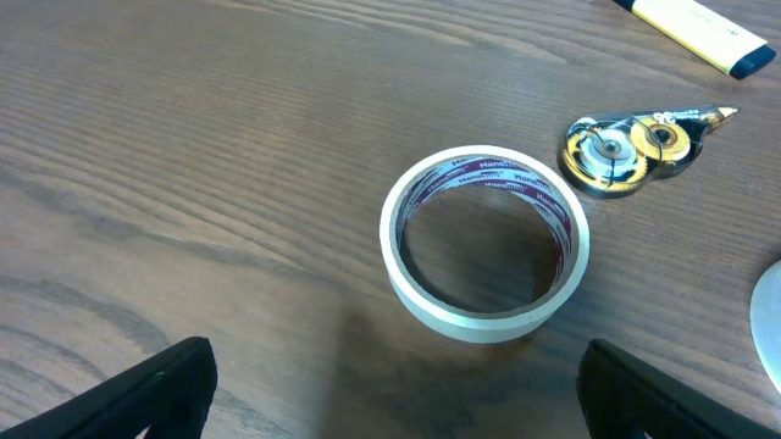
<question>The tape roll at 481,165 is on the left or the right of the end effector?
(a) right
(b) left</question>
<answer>a</answer>
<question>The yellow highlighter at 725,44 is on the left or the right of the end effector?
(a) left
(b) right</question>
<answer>b</answer>
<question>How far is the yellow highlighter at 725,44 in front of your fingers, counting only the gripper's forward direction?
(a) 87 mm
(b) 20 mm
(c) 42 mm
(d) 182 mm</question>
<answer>d</answer>
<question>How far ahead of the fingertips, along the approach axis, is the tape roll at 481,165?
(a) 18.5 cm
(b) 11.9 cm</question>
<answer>b</answer>
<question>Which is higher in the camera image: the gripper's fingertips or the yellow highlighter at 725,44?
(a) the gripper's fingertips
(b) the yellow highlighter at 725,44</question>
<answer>b</answer>
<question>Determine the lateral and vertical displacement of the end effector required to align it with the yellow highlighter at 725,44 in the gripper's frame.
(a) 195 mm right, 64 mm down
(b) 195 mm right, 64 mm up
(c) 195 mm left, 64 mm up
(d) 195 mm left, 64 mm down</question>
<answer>b</answer>
